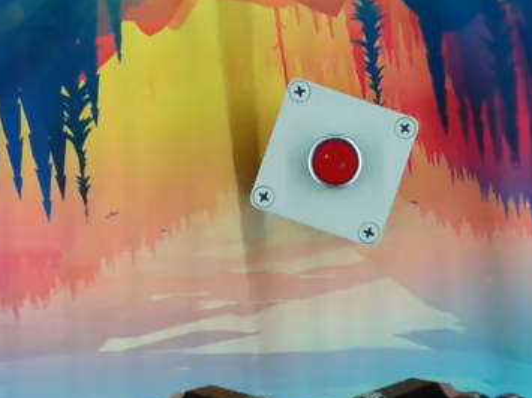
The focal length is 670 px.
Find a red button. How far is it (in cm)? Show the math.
Position in the image: (336, 162)
Edges: (310, 160), (360, 160)
Size in pixels = 360 - 310 = 50 px
Real size: about 2.6 cm
Distance from the camera = focal length * real size / size in pixels = 670 * 2.6 / 50 = 34.8 cm
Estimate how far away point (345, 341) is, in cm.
44.2
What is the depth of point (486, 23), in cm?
44.0
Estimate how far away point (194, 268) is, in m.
0.44
